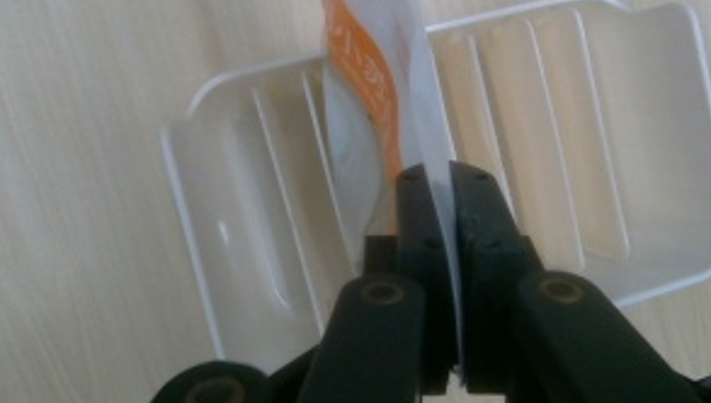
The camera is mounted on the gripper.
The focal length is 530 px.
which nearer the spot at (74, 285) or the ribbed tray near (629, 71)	The ribbed tray near (629, 71)
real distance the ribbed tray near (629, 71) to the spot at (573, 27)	0.040 m
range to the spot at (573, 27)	0.241 m
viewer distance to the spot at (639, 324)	0.326 m
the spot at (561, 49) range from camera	0.242 m
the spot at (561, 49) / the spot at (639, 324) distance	0.190 m
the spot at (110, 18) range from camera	0.284 m
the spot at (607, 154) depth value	0.247 m
